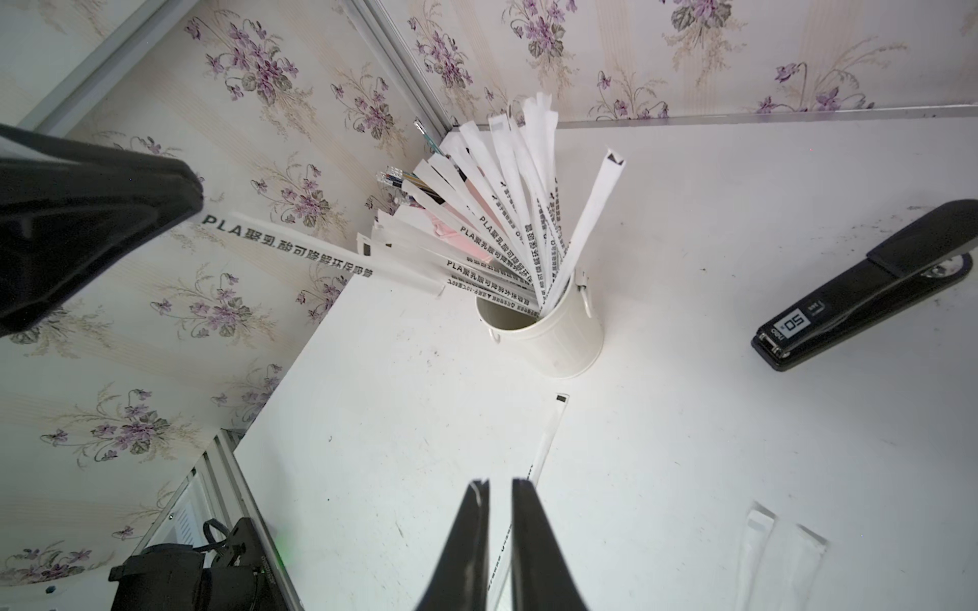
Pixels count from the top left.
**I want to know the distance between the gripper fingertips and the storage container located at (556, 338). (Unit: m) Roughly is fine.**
My estimate: 0.21 m.

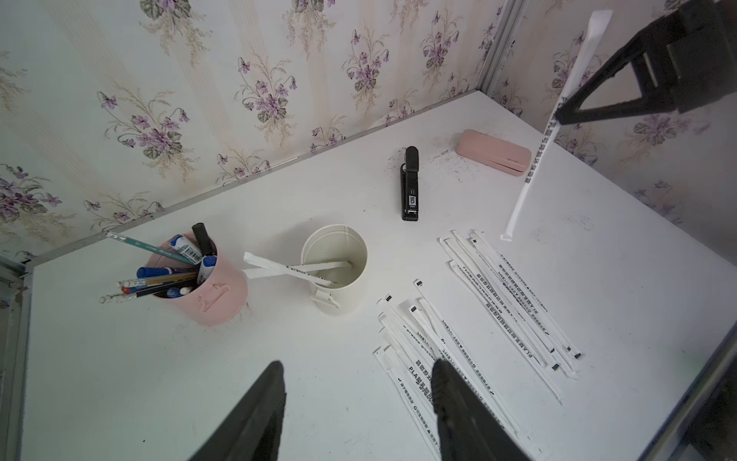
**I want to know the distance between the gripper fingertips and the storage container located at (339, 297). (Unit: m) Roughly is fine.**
My estimate: 0.26 m.

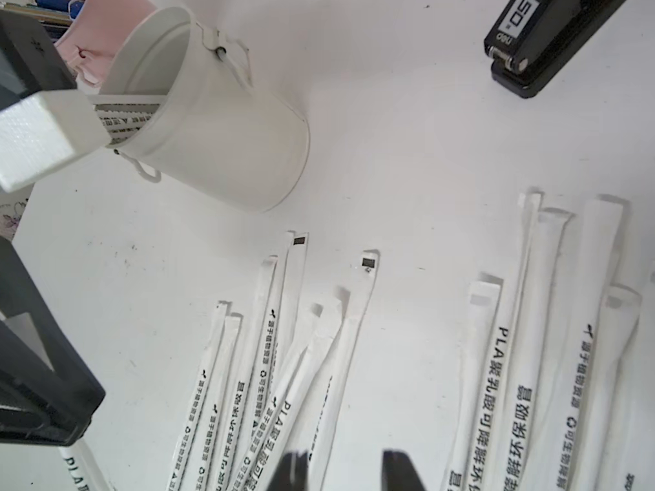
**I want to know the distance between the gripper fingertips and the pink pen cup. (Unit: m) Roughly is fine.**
My estimate: 0.42 m.

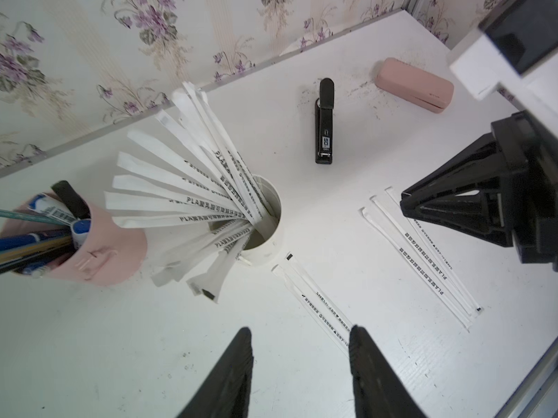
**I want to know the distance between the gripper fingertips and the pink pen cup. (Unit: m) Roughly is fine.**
My estimate: 0.31 m.

